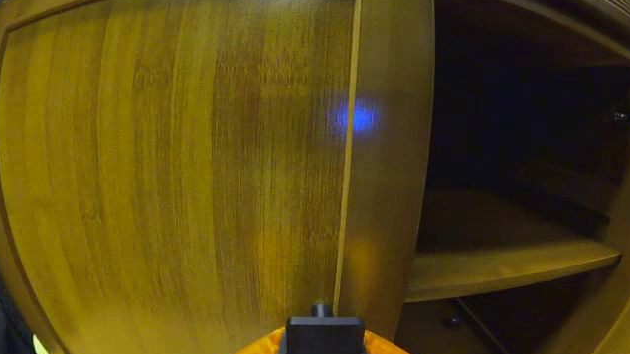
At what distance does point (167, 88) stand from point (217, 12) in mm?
43

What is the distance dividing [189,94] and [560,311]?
439mm

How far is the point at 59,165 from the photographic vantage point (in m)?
0.129

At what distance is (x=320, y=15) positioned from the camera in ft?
0.386

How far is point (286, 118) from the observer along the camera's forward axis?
12.7 cm

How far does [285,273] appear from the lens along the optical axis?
0.142m

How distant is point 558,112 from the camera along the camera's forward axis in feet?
0.989

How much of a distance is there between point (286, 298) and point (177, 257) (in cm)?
5.8

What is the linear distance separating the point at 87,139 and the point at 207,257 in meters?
0.090

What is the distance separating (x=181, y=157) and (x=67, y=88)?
83mm

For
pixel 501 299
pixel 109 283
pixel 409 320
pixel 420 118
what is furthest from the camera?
pixel 409 320

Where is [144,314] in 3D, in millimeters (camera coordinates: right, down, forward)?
(-101, 90, 151)

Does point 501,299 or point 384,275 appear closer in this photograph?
point 384,275

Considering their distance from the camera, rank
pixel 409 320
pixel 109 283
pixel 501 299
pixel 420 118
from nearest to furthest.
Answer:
pixel 420 118 < pixel 109 283 < pixel 501 299 < pixel 409 320

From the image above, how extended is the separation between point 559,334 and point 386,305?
1.056 ft

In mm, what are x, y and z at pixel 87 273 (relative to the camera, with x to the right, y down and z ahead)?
(-135, 63, 145)

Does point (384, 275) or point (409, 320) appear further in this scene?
point (409, 320)

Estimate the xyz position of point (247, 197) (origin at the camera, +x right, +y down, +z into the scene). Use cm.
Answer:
(-2.9, 1.0, 13.4)

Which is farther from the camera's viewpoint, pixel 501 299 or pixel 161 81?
pixel 501 299

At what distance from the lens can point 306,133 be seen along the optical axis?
0.421 feet

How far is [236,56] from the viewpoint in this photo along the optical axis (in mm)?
121

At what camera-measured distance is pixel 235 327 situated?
0.495 feet

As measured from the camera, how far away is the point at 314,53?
0.122 m
